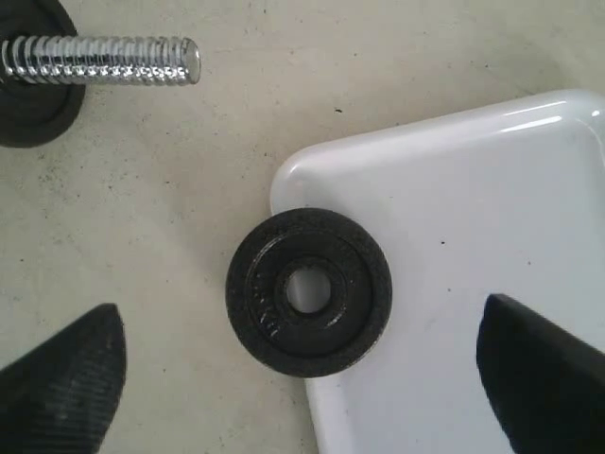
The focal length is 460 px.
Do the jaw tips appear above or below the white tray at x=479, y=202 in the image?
below
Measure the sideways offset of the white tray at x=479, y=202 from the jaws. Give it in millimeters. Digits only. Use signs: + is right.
103
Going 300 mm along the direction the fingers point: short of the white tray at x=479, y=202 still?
no
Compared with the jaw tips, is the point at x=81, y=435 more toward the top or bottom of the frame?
bottom
